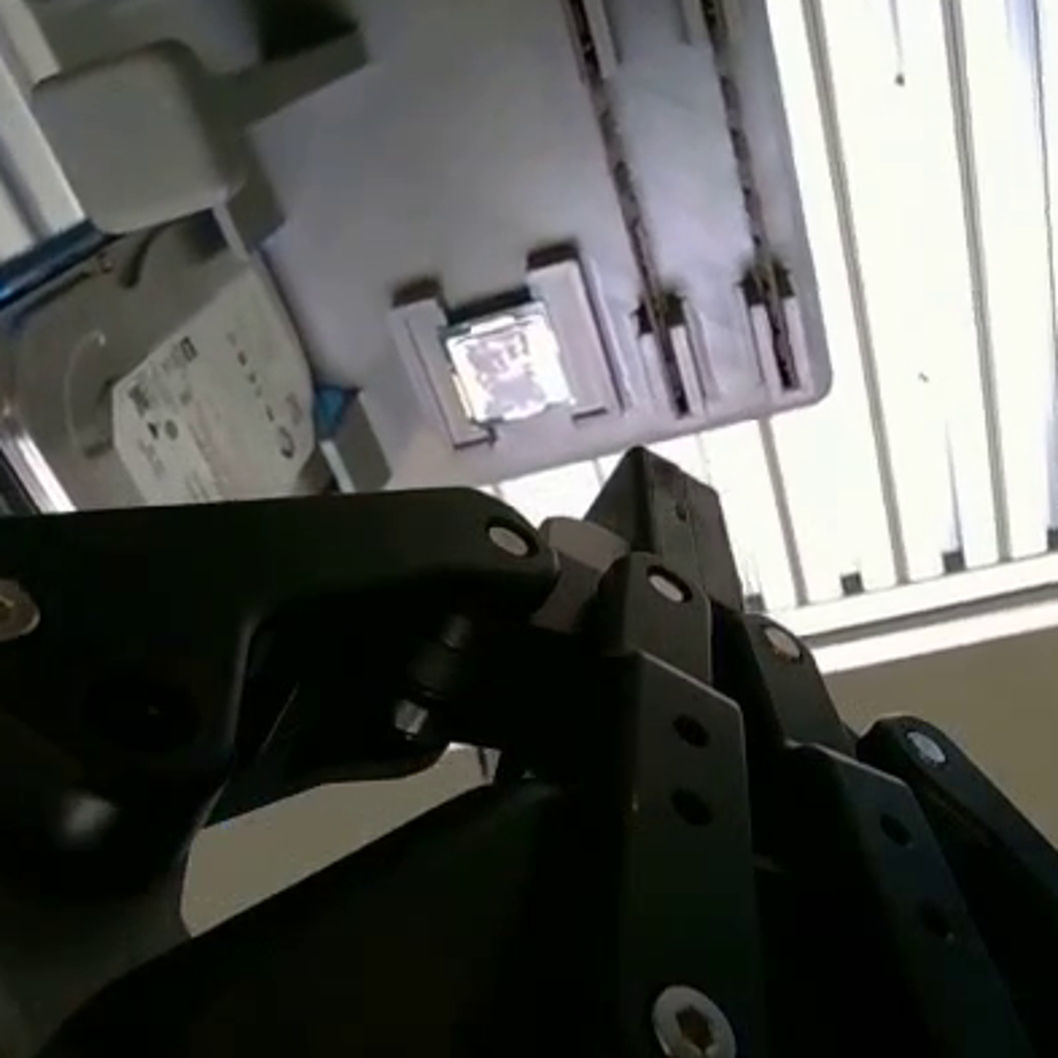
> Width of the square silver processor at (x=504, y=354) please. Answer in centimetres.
Something like 4 cm.
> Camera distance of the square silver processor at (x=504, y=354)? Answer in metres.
The depth is 0.35 m.
